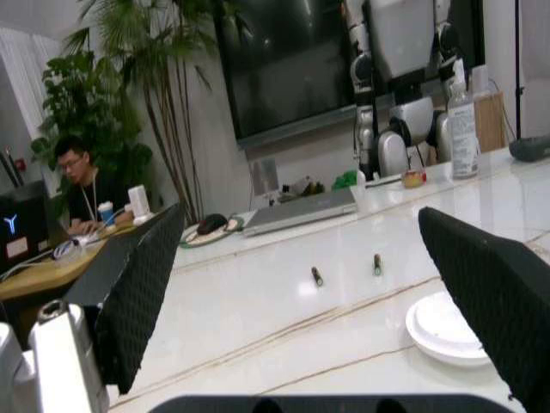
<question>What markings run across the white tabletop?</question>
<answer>Brown, marble-like veins</answer>
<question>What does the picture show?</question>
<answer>A gripper's two dark jaws reach over a white marble-look table with two small objects and a white round item, while a man sits at a desk near plants and a robot stands in the background.</answer>
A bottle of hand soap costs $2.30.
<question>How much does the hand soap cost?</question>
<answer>The hand soap costs $2.30.</answer>
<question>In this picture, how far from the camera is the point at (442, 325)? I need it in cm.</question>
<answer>about 31 centimetres</answer>
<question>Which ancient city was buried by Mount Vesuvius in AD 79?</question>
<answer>Pompeii was buried when Mount Vesuvius erupted in AD 79.</answer>
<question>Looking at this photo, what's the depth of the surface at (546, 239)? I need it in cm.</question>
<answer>about 40 centimetres</answer>
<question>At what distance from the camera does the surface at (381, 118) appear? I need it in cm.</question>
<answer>about 227 centimetres</answer>
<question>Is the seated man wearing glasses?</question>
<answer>Yes, the seated man is wearing glasses.</answer>
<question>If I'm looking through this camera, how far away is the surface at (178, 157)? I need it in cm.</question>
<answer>about 255 centimetres</answer>
